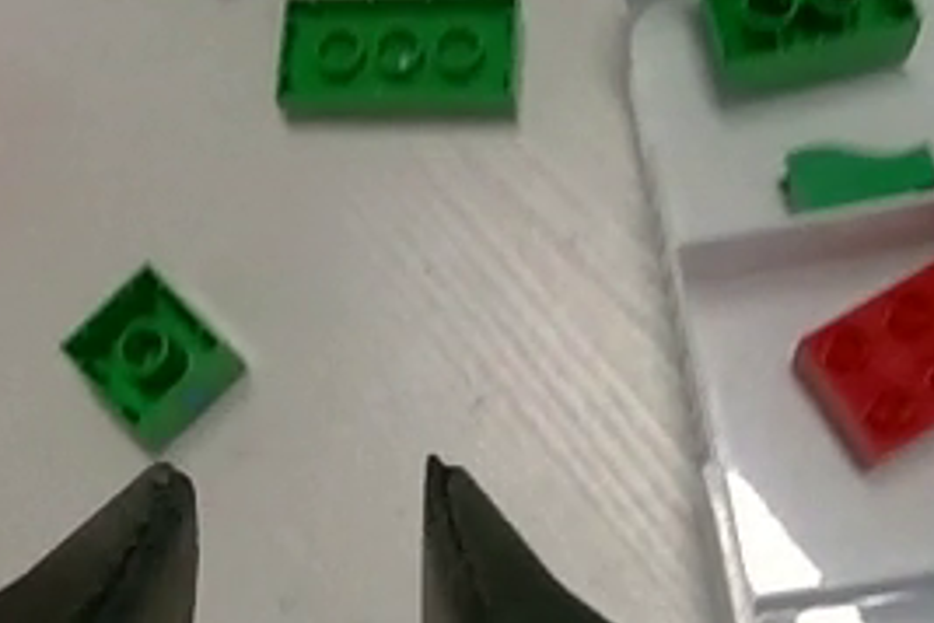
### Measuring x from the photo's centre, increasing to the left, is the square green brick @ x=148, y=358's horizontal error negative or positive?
Positive

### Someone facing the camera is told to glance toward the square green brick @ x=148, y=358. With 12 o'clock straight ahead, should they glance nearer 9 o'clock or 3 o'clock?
3 o'clock

